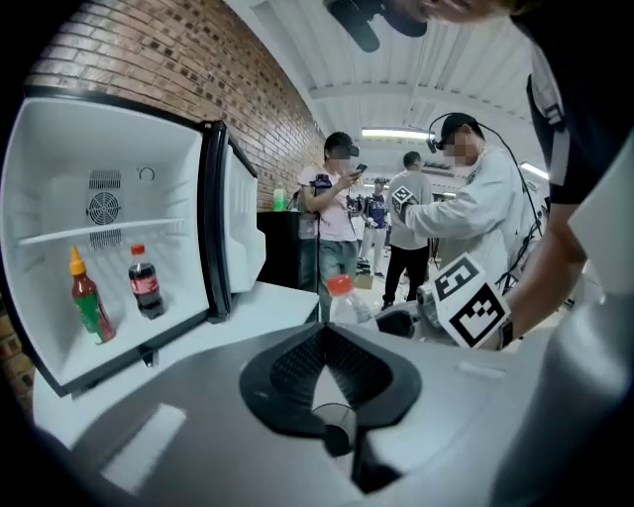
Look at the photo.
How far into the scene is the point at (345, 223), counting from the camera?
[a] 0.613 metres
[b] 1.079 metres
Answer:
[b] 1.079 metres
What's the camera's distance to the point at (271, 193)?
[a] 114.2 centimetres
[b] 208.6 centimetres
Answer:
[a] 114.2 centimetres
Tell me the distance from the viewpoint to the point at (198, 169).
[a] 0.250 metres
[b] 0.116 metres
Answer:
[a] 0.250 metres
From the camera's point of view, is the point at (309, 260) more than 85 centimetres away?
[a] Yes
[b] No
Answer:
[a] Yes
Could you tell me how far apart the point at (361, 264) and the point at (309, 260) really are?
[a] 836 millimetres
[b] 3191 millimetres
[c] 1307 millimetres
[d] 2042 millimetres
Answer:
[c] 1307 millimetres
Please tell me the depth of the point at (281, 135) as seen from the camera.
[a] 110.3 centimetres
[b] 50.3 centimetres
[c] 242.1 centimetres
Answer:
[a] 110.3 centimetres
